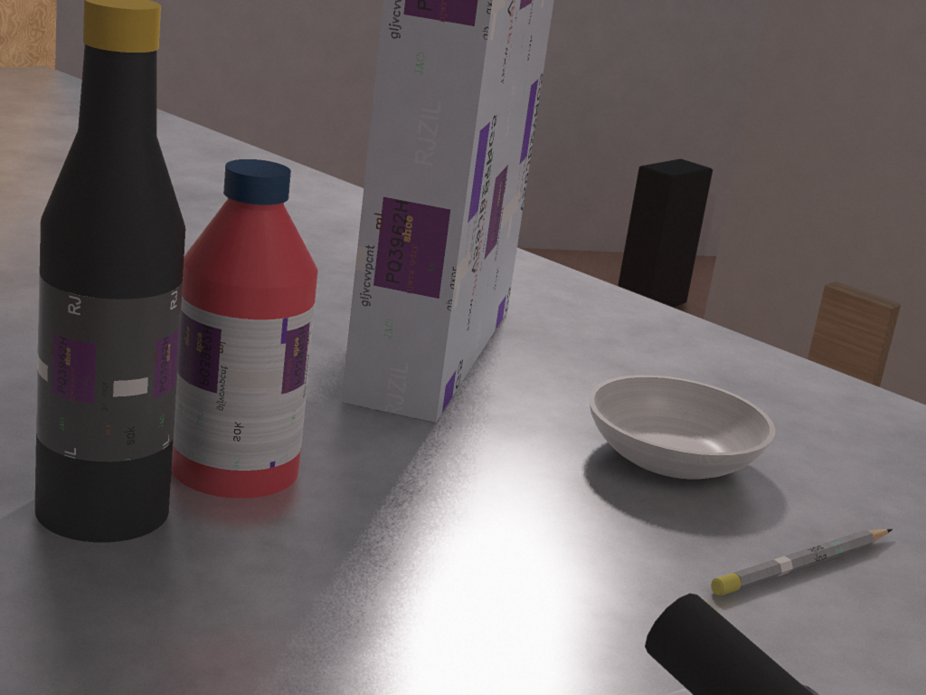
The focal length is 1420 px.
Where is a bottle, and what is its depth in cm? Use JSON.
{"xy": [109, 297], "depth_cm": 58.6}
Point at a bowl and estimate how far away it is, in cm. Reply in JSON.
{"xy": [679, 425], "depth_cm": 81.4}
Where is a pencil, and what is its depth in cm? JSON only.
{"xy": [795, 561], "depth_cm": 68.1}
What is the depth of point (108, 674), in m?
0.541
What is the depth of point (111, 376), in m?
0.600
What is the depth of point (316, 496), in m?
0.694
